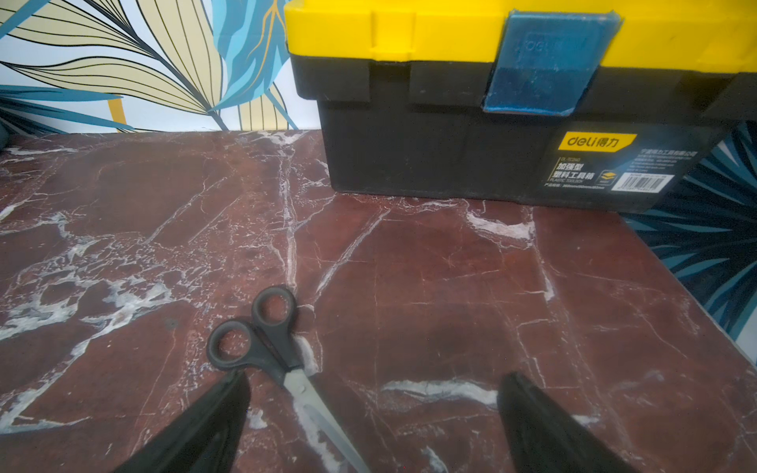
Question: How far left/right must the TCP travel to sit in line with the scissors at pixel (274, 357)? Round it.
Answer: left by 0.07 meters

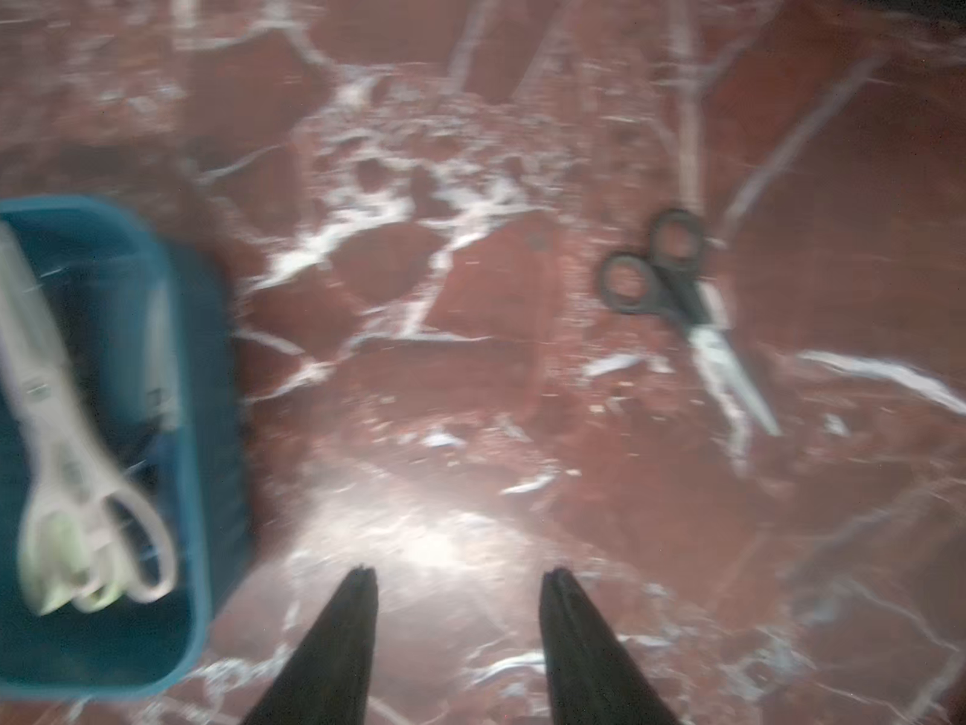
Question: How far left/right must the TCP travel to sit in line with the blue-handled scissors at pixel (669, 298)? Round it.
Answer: right by 0.12 meters

